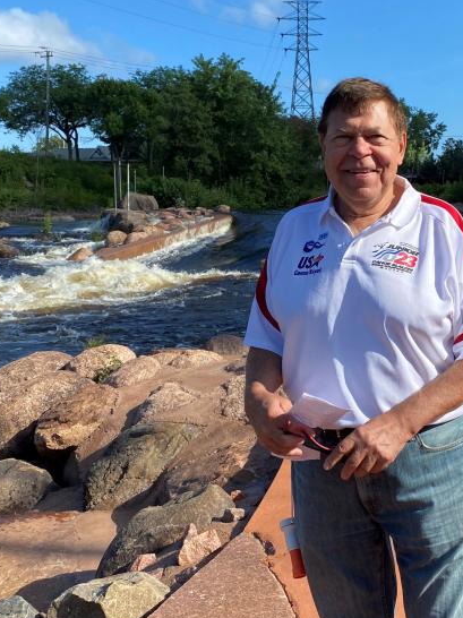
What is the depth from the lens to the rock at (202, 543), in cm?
392.0
